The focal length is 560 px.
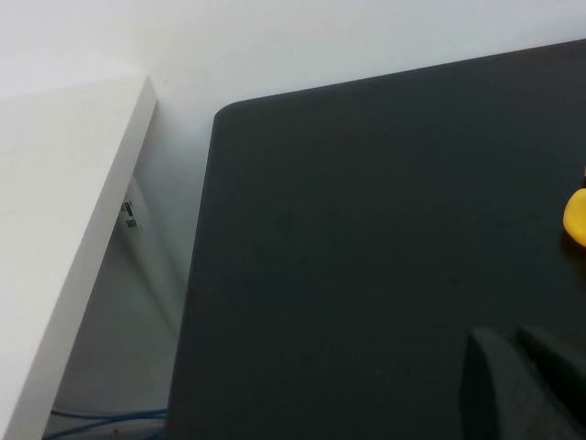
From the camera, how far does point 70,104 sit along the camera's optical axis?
0.713 meters

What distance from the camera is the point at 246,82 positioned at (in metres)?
0.746

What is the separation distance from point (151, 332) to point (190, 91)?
1.584 ft

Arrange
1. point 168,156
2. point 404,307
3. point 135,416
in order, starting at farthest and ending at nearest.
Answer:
point 135,416 → point 168,156 → point 404,307

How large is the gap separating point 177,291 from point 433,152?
1.855 feet

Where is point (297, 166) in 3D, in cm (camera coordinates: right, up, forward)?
(0.2, 6.4, 59.7)

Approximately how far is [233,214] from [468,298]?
0.242 meters

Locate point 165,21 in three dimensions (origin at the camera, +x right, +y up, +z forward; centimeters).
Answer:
(-16.0, 25.2, 69.3)

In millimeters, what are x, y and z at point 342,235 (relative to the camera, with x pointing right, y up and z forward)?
(43, -9, 495)

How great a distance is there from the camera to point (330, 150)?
610 millimetres

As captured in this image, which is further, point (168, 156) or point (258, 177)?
point (168, 156)

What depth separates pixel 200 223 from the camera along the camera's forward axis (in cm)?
54.8

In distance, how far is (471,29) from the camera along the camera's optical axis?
70.5 centimetres

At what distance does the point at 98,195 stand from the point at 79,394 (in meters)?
0.746

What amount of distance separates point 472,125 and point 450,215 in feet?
0.513

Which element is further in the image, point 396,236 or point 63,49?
point 63,49

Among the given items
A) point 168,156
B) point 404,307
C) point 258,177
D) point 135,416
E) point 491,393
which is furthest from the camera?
point 135,416

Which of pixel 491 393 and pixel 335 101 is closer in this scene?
pixel 491 393

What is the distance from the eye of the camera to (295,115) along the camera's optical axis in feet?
2.271

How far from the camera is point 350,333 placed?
40.8 cm

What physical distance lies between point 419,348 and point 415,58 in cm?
46.1

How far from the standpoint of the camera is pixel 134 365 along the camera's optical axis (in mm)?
1086

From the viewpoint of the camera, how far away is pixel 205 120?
0.784m
